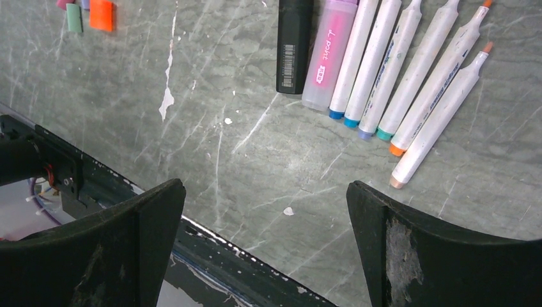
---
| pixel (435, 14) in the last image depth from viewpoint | 18 centimetres |
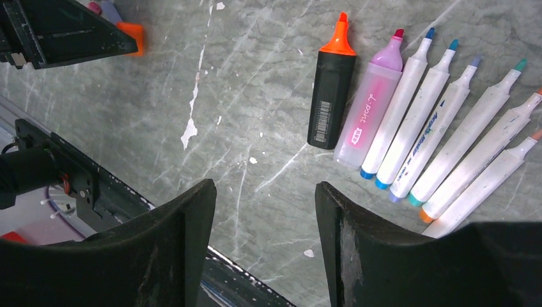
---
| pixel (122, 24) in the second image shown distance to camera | 28 centimetres |
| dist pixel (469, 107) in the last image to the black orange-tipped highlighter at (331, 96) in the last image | 9 centimetres |
